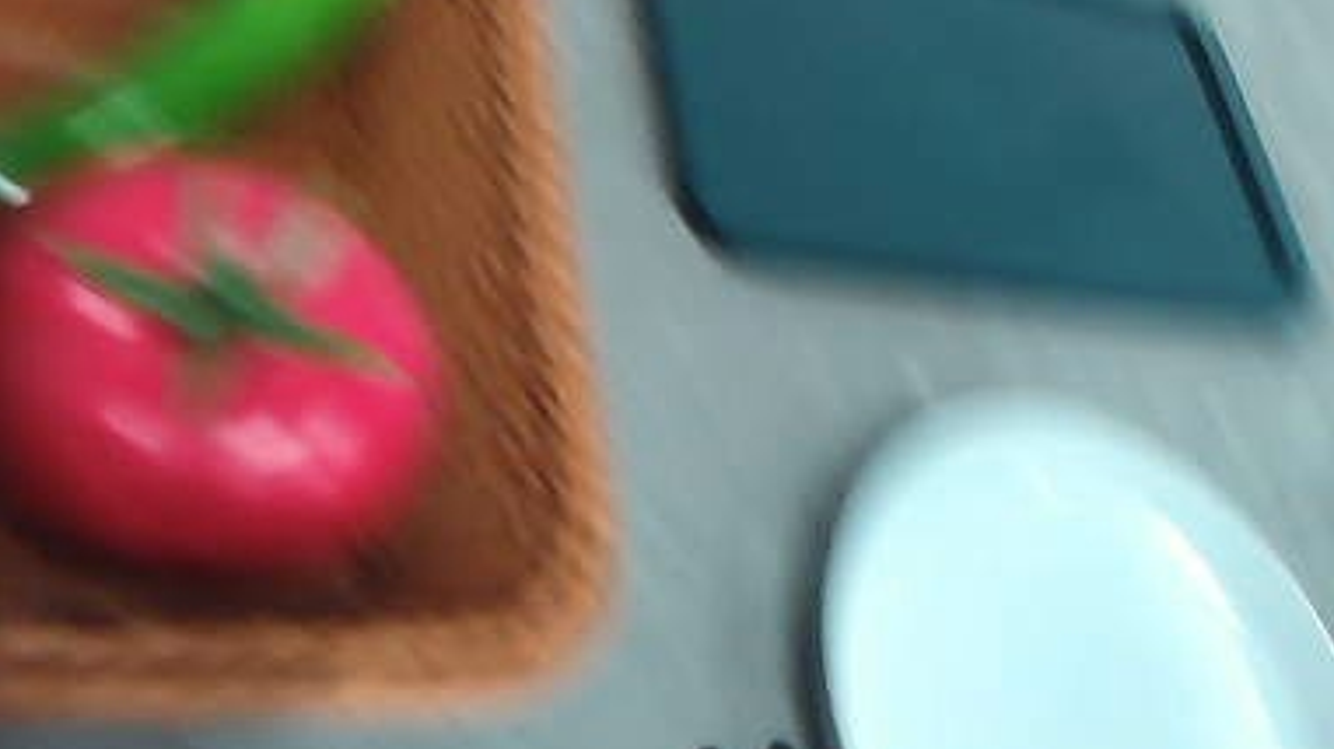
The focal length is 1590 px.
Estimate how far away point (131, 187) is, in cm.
27.8
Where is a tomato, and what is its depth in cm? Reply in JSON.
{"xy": [204, 365], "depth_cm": 27.1}
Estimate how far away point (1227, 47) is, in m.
0.66
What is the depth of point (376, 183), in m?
0.38
